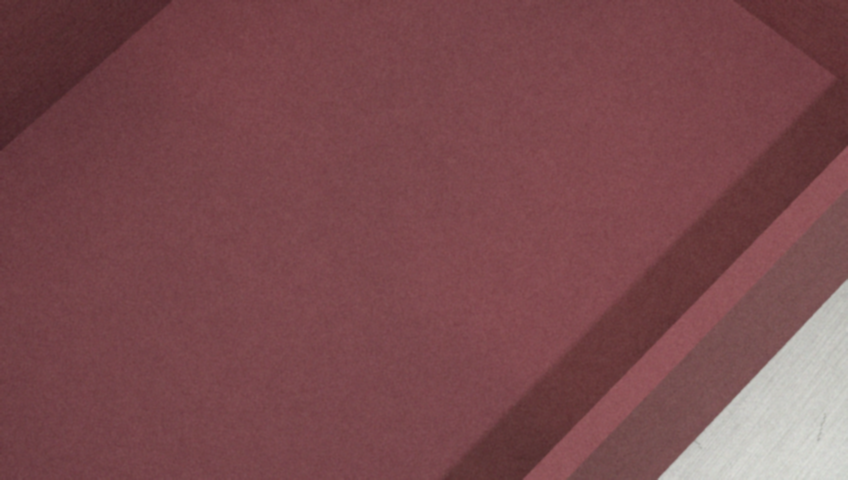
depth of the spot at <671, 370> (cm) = 54.2
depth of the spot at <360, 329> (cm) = 61.7
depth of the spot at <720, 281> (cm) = 55.1
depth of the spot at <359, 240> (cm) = 62.8
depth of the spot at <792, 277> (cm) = 57.7
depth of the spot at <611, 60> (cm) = 65.2
